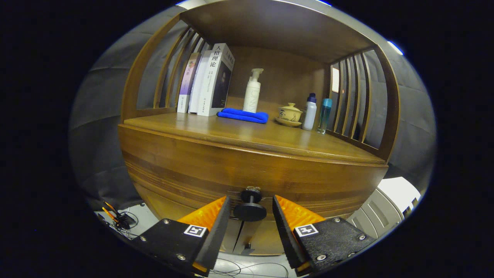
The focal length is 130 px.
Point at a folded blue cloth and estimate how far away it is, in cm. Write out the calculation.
Position in the image: (243, 114)
Edges: (220, 111), (268, 119)
Size in pixels = sqrt((268 - 220)^2 + (119 - 111)^2) = 49 px
Actual size: about 13.3 cm
Depth = focal length * actual size / size in pixels = 130 * 13.3 / 49 = 35.3 cm
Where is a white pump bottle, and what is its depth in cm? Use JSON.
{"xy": [252, 93], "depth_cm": 34.8}
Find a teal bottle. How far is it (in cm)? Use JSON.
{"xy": [324, 114], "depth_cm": 36.7}
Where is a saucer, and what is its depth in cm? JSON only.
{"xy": [288, 123], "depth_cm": 35.6}
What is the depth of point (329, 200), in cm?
15.4
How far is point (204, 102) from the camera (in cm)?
30.3
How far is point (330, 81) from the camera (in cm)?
37.8
